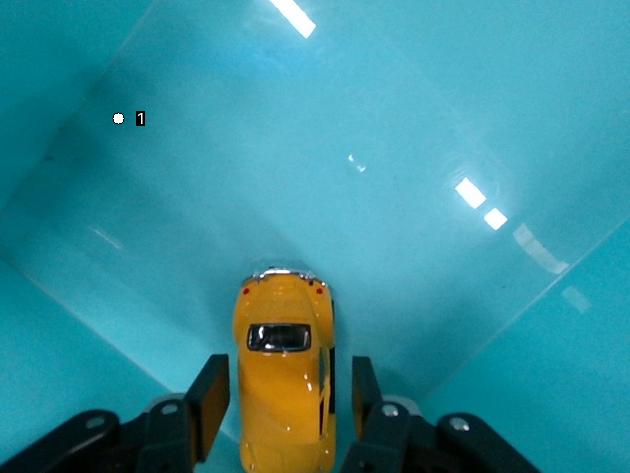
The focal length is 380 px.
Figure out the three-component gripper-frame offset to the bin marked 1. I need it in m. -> Left by 0.077 metres / up by 0.112 metres / forward by 0.018 metres.
